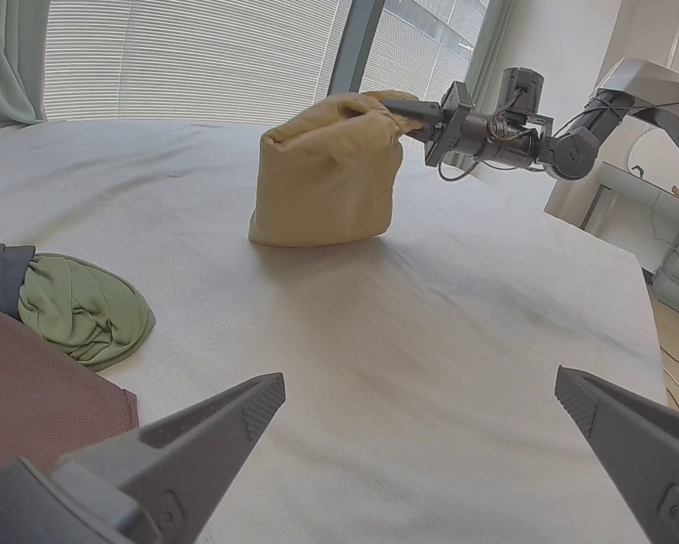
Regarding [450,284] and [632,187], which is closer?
[450,284]

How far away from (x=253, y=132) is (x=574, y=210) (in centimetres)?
251.4

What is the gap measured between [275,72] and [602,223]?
8.609ft

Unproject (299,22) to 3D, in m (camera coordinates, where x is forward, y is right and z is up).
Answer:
(1.042, -0.244, 1.094)

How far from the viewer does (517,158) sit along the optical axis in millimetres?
315

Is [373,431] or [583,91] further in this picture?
[583,91]

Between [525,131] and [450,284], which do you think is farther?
[450,284]

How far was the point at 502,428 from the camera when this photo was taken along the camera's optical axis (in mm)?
223

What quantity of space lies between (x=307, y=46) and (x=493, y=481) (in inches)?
61.83

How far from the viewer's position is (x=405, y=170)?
944mm

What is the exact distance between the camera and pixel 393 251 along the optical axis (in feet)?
1.498

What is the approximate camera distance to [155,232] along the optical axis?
0.367 metres

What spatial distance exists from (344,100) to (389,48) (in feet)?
4.717

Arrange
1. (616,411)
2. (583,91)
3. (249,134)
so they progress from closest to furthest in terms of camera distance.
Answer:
1. (616,411)
2. (249,134)
3. (583,91)

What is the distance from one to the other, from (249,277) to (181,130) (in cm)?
74.8

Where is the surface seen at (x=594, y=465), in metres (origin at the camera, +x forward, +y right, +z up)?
(0.180, 0.221, -0.196)

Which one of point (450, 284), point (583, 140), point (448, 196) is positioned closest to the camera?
point (583, 140)

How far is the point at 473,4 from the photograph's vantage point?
4.291ft

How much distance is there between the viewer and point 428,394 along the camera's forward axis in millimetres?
253

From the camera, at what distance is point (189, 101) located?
1.013 m

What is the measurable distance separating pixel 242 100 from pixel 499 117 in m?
1.187

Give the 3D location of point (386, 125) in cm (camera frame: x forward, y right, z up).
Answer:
(29.1, 4.7, 16.1)

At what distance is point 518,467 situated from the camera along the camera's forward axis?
0.624 ft
